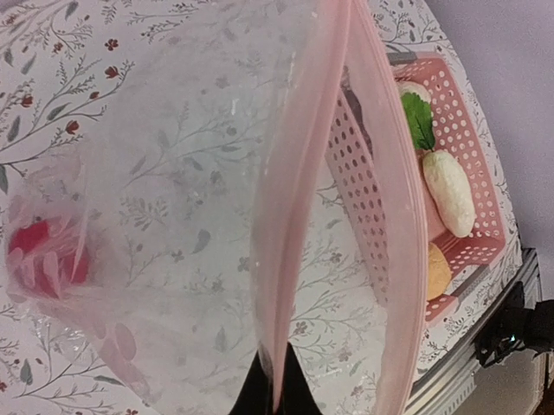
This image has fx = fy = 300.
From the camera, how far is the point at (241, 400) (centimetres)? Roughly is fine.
about 6 cm
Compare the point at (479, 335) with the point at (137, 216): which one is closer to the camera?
the point at (137, 216)
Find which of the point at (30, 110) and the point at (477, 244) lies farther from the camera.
the point at (477, 244)
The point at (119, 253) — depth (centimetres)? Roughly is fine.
about 26 cm
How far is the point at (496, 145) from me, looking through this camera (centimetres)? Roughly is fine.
about 50 cm
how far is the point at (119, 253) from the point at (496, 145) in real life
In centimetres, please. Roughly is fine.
about 70 cm
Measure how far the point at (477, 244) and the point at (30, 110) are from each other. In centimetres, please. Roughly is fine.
about 59 cm
